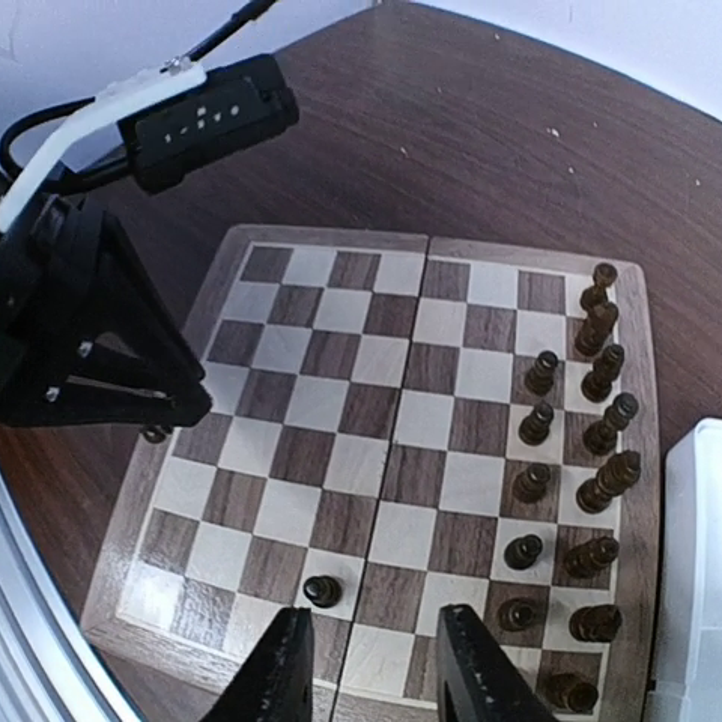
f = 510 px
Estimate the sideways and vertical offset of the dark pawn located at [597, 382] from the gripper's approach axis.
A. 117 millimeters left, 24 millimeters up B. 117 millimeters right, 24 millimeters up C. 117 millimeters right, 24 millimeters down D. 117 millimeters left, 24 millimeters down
C.
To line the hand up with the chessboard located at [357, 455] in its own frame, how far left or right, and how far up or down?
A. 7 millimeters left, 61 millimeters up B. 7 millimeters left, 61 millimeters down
B.
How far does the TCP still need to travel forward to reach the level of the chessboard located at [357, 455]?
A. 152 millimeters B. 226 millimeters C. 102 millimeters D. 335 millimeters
A.
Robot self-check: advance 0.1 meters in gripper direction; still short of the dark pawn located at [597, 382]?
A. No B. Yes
B.
